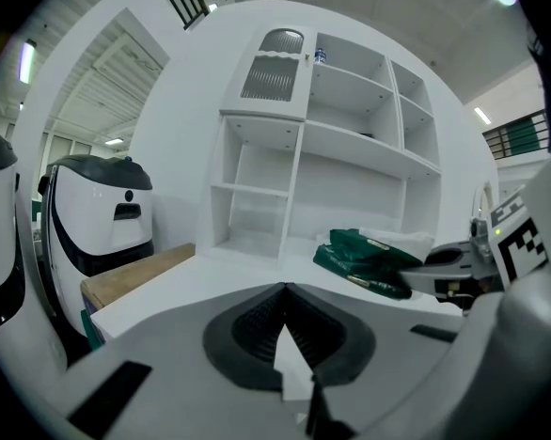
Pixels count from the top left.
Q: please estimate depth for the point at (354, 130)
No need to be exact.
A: 62cm
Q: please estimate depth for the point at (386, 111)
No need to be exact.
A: 44cm
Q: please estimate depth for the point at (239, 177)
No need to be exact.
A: 69cm
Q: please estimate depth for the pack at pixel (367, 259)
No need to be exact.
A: 17cm
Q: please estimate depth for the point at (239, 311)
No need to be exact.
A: 7cm
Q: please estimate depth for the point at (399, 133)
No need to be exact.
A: 40cm
